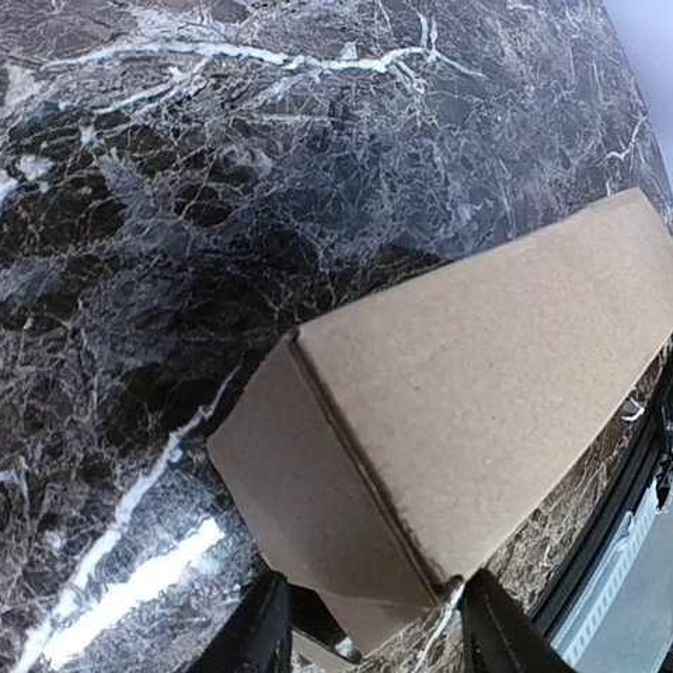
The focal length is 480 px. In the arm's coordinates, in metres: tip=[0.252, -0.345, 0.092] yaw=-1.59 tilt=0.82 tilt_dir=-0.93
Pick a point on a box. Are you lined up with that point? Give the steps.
Box: at (405, 426)
Where the gripper would land, going straight down: (360, 581)
Gap right in the picture ≈ -0.007 m (as if seen from straight overhead; perspective puts the point's pixel right of the landing spot)
Gap up in the picture ≈ 0.038 m
Picture right, in the arm's axes = (cos(yaw), sin(yaw)) = (cos(-1.59), sin(-1.59)) = (-0.019, -1.000)
Picture up, in the arm's axes = (-sin(yaw), cos(yaw)) = (1.000, -0.019)
Move = gap right × picture right + gap up × picture up = -0.007 × (-0.019, -1.000) + 0.038 × (1.000, -0.019) = (0.038, 0.006) m
Goal = tip + move = (0.252, -0.345) + (0.038, 0.006) = (0.290, -0.339) m
Length of the move = √(0.038² + 0.006²) = 0.038 m
Lined up (within 0.02 m)? 0.038 ≥ 0.02, so no
